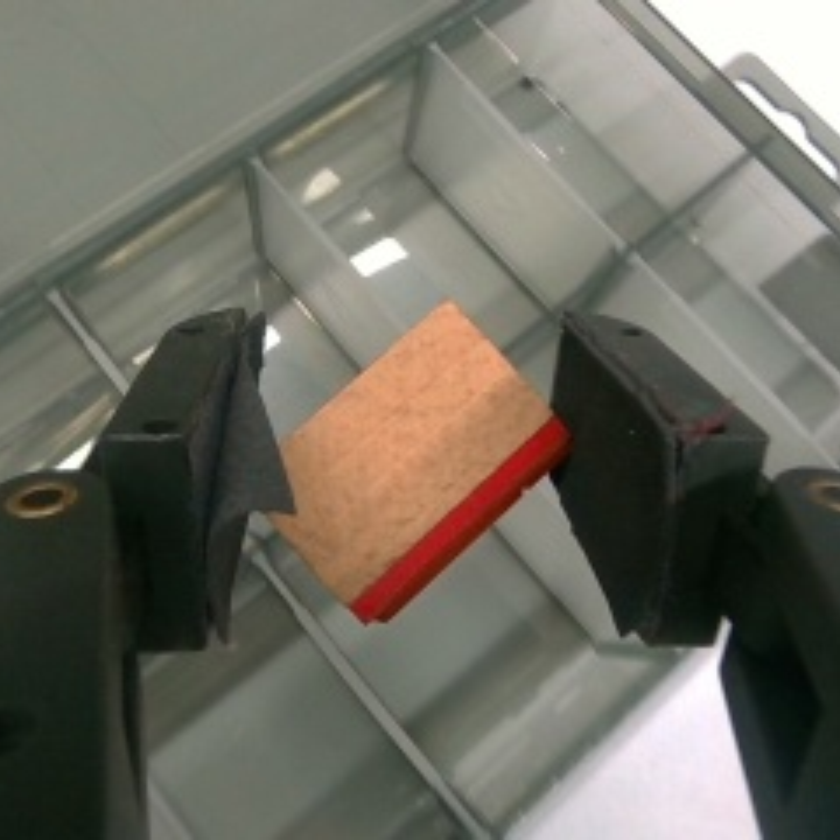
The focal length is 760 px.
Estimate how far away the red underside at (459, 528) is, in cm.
8.7
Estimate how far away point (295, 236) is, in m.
0.163
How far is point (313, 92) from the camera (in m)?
0.209
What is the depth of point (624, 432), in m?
0.082
